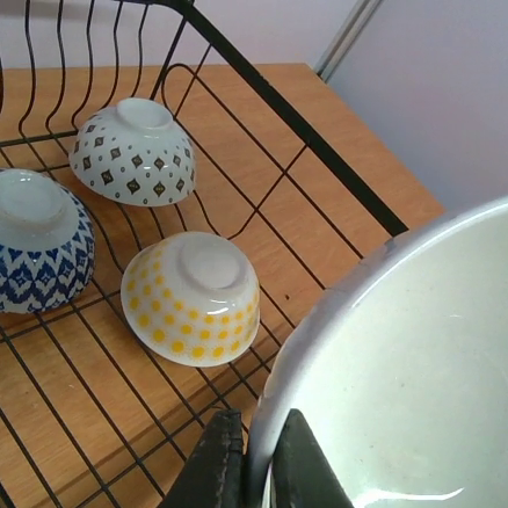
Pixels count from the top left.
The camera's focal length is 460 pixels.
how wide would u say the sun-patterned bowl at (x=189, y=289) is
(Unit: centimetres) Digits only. 10.6
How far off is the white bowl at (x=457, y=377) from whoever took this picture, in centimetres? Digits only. 13.6
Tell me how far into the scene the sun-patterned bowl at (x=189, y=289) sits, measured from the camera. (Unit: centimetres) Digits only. 32.8
